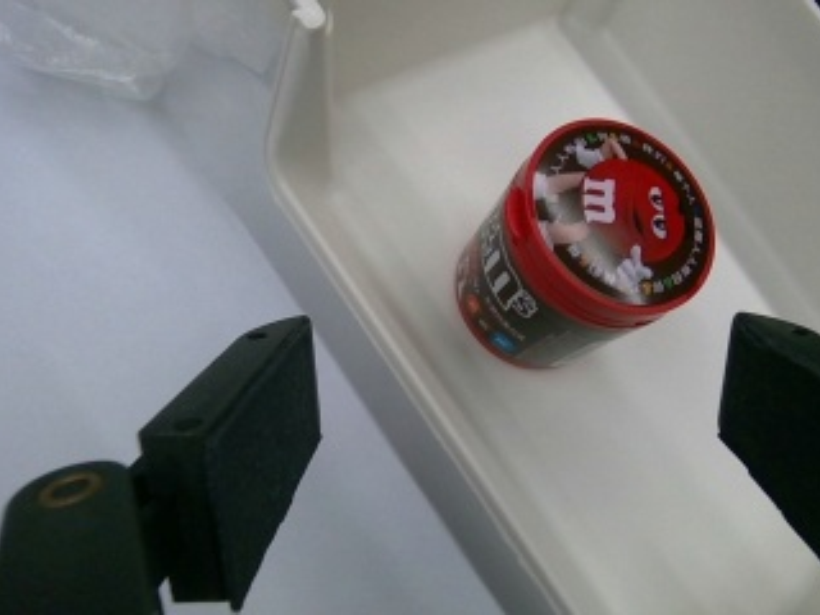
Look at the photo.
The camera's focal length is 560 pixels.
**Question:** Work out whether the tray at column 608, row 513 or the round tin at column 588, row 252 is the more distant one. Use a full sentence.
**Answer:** Looking at the tray at column 608, row 513 and the round tin at column 588, row 252, the one further back is the tray.

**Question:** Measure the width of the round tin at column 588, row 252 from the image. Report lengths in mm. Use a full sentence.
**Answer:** The real-world width of the round tin at column 588, row 252 is close to 56 millimeters.

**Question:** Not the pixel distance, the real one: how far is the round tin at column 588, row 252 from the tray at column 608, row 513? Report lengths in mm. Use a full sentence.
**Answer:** Going straight from the round tin at column 588, row 252 to the tray at column 608, row 513 covers 117 millimeters.

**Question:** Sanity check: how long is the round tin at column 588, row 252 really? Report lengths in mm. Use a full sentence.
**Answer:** The length of the round tin at column 588, row 252 is about 93 millimeters.

